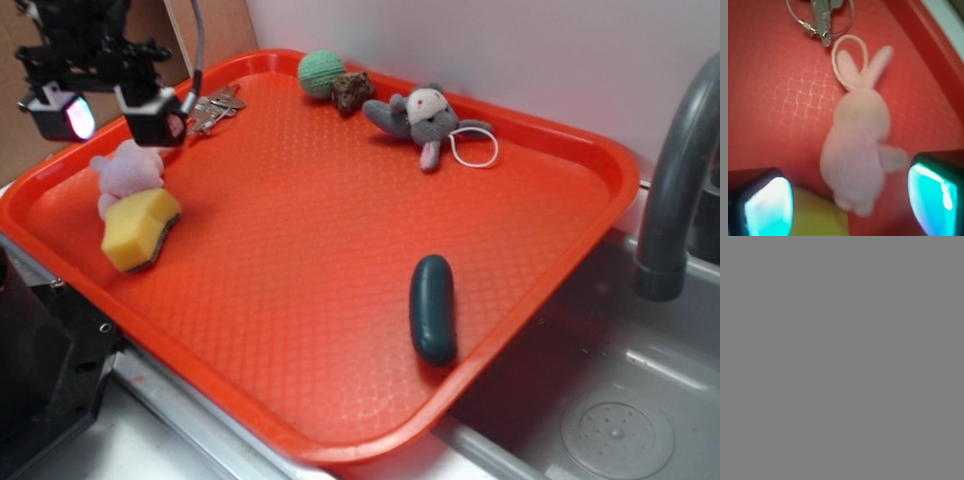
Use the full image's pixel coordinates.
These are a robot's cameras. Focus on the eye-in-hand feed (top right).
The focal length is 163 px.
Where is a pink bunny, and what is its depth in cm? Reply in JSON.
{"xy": [856, 148], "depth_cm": 8.5}
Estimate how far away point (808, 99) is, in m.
0.117
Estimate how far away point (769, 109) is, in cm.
11.4
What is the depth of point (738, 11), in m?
0.112
